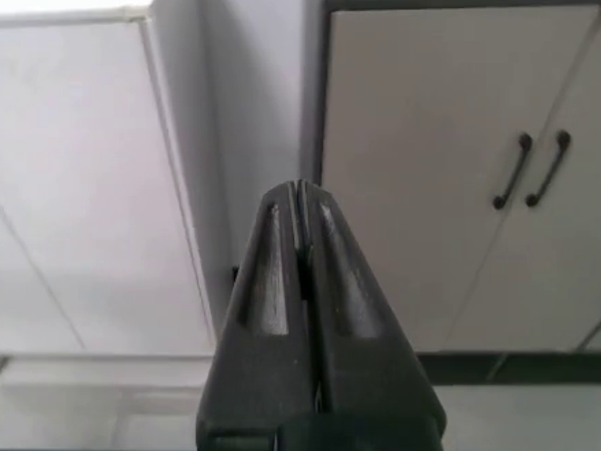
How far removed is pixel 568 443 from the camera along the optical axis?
107.6 cm

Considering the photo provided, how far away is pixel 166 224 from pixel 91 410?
1.826 ft

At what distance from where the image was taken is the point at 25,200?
2.271ft

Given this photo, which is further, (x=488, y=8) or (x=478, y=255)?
(x=478, y=255)

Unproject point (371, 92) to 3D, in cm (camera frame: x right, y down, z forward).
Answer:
(9.1, -17.2, 59.2)

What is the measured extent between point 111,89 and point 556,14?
0.54 m

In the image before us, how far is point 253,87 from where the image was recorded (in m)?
0.94

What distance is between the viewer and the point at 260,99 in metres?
0.96

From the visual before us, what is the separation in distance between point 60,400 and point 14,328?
8.07 inches

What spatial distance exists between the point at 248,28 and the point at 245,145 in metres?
0.28

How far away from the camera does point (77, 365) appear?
1.05 meters

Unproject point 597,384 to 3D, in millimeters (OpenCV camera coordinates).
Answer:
(722, 388, 1163)

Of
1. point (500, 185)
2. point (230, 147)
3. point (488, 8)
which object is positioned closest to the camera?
point (488, 8)

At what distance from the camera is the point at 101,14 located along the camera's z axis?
1.561 feet

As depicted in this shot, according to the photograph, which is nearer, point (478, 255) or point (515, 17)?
point (515, 17)

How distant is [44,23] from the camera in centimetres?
48.0

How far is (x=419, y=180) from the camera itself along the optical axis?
723 millimetres

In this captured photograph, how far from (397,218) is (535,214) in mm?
243

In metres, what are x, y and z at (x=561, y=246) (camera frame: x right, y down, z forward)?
(0.488, 0.038, 0.887)

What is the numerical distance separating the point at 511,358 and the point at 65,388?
42.66 inches

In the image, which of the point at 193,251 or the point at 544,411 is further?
the point at 544,411

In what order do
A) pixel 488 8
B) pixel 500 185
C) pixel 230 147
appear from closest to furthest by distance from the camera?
1. pixel 488 8
2. pixel 500 185
3. pixel 230 147

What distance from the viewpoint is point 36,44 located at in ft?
1.63
